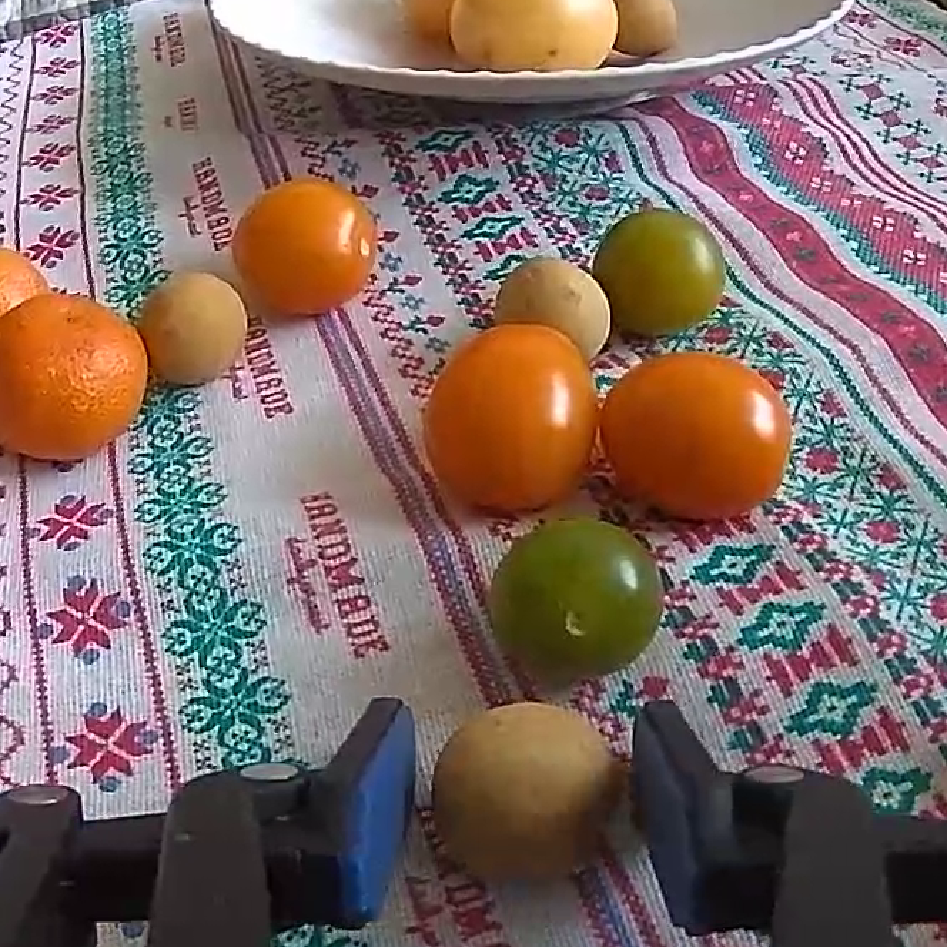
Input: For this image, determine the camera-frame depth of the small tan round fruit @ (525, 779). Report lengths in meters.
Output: Approximately 0.139 meters.
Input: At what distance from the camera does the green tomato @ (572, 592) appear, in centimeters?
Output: Maybe 16.7 centimeters.
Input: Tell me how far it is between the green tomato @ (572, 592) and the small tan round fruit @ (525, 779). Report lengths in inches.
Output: 1.5 inches or so.
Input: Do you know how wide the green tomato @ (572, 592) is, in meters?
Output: Roughly 0.028 meters.
